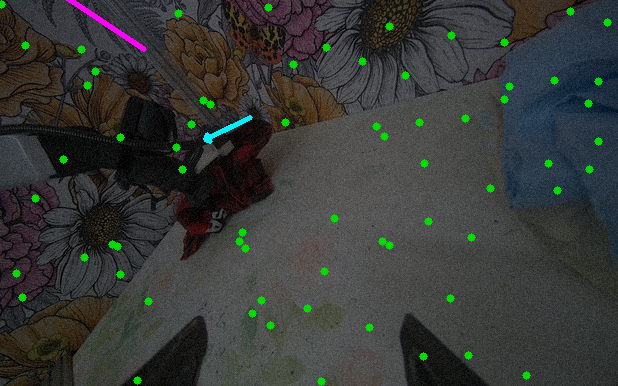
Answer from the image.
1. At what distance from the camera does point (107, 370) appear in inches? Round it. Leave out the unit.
16
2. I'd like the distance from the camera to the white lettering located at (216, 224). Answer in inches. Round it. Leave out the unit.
19
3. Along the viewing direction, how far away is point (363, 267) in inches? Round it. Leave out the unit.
10
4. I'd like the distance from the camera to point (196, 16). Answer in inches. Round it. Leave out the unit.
20
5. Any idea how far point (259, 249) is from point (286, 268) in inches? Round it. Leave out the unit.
3
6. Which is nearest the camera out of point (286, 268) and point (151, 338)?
point (286, 268)
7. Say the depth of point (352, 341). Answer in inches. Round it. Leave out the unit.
9
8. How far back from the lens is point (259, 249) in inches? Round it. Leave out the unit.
15
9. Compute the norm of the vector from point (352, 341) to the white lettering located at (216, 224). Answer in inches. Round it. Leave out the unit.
14
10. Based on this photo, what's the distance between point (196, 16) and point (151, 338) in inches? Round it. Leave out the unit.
26
